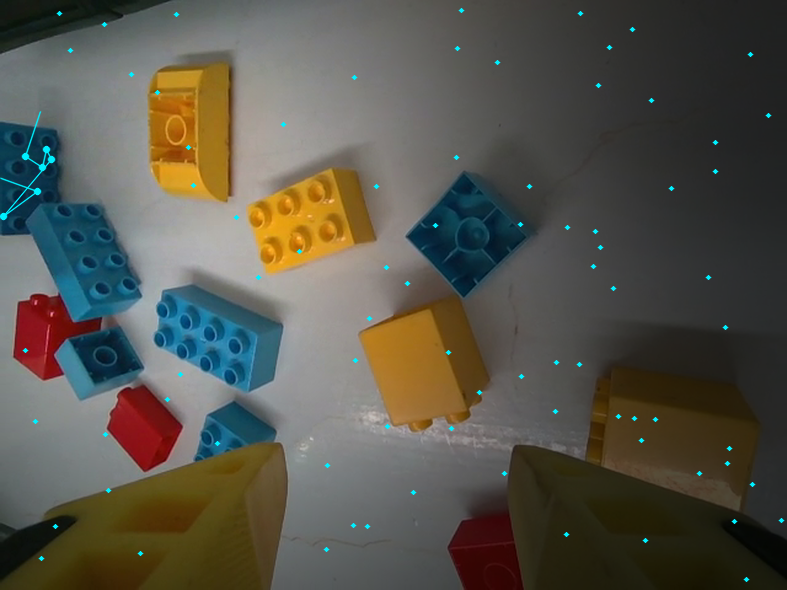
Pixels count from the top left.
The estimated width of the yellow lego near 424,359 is 4 cm.
